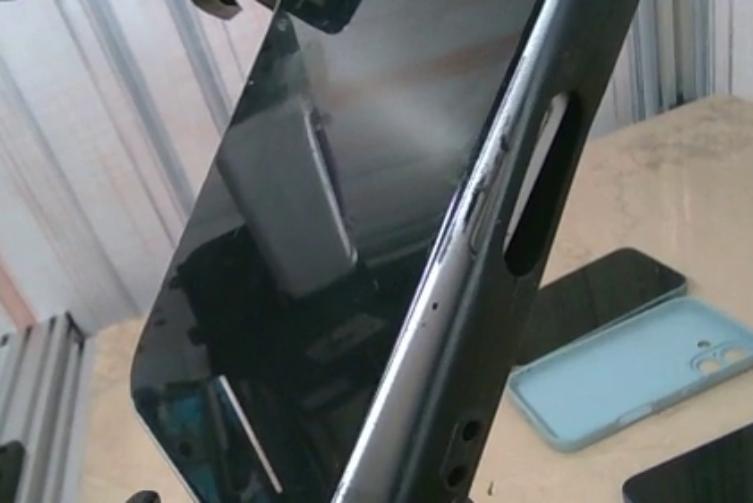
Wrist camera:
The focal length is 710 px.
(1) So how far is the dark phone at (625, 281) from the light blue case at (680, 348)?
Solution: 78 millimetres.
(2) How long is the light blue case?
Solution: 154 millimetres.
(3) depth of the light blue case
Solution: 460 millimetres.
